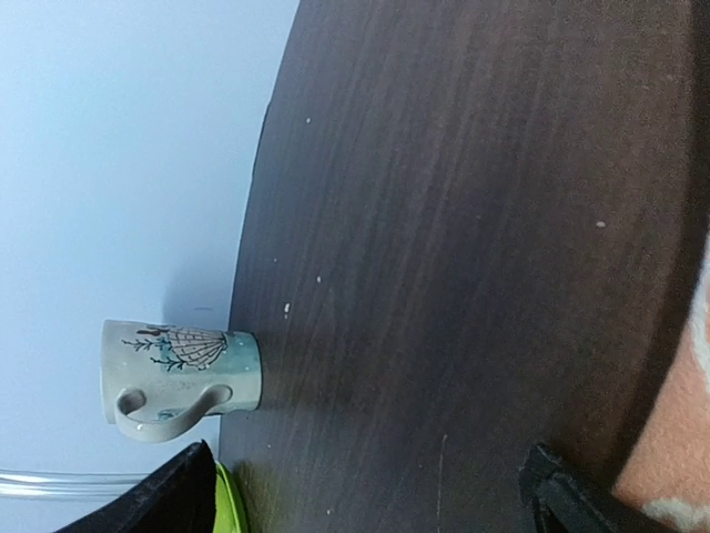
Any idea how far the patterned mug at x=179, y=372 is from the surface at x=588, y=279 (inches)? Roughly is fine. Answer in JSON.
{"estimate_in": 11}
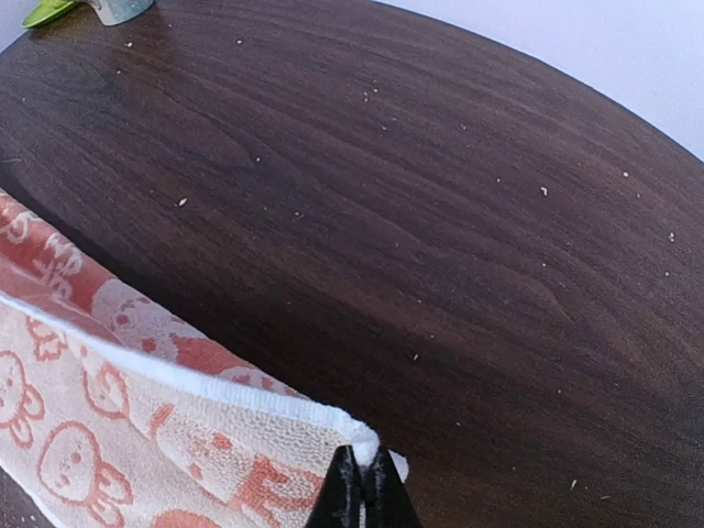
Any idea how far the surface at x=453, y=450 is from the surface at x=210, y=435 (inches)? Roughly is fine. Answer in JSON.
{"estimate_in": 4}
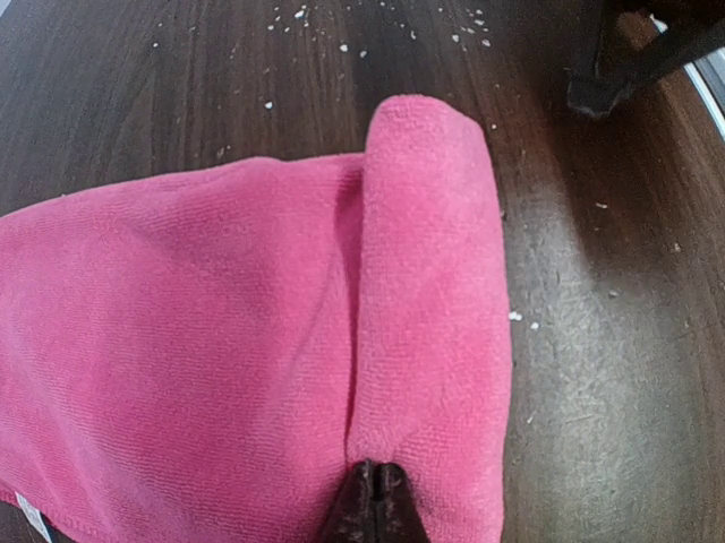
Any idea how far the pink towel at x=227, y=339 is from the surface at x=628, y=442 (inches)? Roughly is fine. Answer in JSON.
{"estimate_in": 5}
